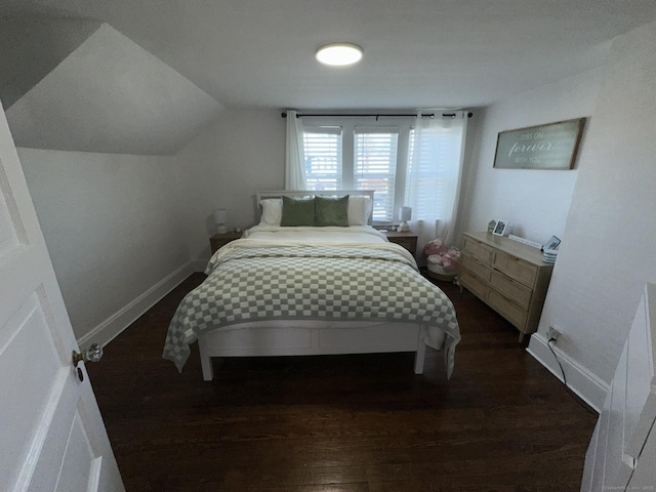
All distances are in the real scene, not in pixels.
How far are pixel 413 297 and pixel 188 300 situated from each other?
1.36 meters

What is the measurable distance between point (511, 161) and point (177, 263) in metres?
3.92

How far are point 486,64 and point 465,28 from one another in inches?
24.8

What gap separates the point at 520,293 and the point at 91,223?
3.38 meters

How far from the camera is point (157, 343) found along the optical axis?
2.19 metres

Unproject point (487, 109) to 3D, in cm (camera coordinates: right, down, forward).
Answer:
(185, -159, 320)

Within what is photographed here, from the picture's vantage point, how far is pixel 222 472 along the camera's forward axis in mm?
1291

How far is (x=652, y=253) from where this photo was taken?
4.40ft

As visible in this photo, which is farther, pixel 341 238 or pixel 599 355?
pixel 341 238

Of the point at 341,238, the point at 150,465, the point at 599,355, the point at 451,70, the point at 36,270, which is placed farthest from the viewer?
the point at 341,238

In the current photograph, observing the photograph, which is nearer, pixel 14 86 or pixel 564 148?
pixel 14 86

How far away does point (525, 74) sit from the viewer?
208 centimetres

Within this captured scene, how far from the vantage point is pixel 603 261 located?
1.56 m

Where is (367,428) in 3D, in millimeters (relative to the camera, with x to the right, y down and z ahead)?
(214, 992, 1492)

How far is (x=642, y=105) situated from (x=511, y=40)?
2.34ft

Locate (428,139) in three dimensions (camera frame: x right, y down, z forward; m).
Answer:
(1.23, -1.29, 3.35)

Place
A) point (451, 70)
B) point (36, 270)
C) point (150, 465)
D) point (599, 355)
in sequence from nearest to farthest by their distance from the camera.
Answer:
point (36, 270) < point (150, 465) < point (599, 355) < point (451, 70)

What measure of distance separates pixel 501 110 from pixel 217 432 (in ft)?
12.3

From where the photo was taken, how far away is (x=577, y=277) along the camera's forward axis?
172 centimetres

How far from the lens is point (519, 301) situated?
7.08ft

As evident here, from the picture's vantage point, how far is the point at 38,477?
1.67 ft

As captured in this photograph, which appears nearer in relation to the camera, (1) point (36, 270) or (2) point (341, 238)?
(1) point (36, 270)

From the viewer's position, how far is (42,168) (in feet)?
5.78
